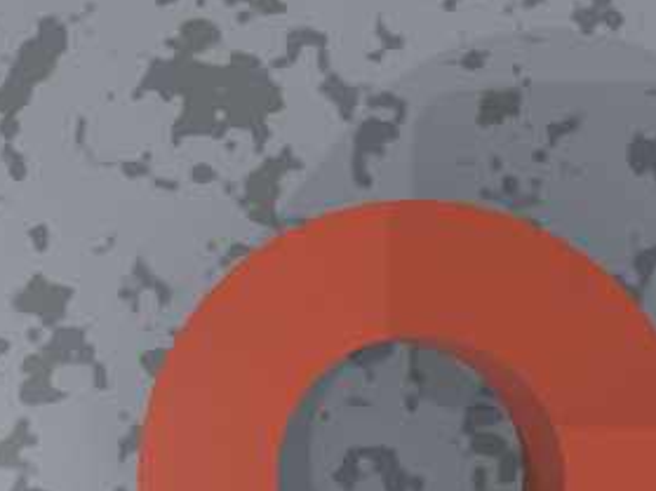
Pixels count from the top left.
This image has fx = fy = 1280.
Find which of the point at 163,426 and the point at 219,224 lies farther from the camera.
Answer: The point at 219,224.
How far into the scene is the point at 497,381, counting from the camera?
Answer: 157mm.
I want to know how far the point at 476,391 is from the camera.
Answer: 163mm.
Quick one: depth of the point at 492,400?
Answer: 163mm.
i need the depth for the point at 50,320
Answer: 159mm.
